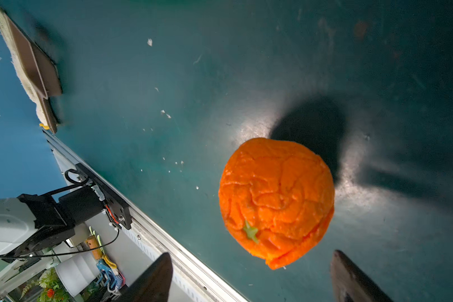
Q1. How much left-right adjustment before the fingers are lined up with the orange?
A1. 12 millimeters right.

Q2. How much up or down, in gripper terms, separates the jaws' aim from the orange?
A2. 39 millimeters up.

